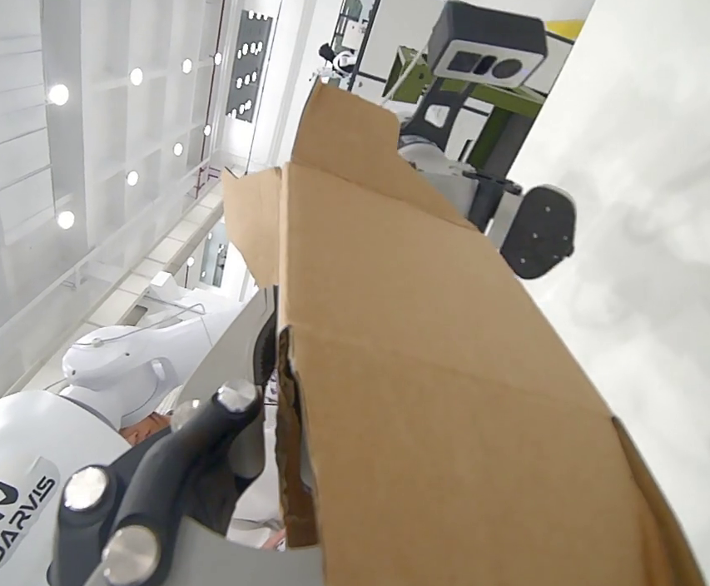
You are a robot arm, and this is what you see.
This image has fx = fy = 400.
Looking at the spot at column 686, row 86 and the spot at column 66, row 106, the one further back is the spot at column 66, row 106.
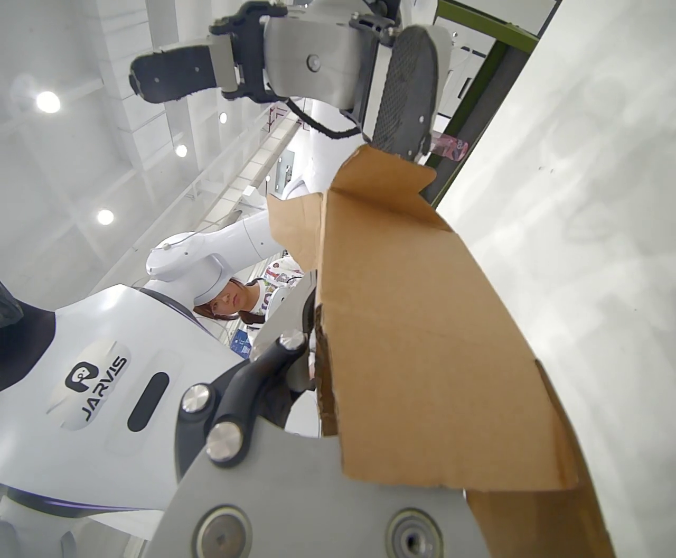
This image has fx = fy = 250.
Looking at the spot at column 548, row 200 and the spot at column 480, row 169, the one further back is the spot at column 480, row 169.
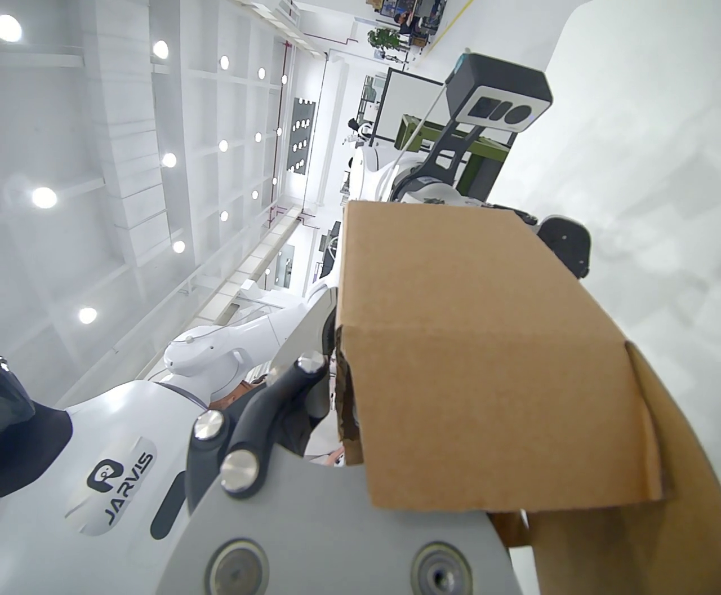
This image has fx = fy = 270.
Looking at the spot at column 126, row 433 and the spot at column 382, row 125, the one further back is the spot at column 382, row 125.
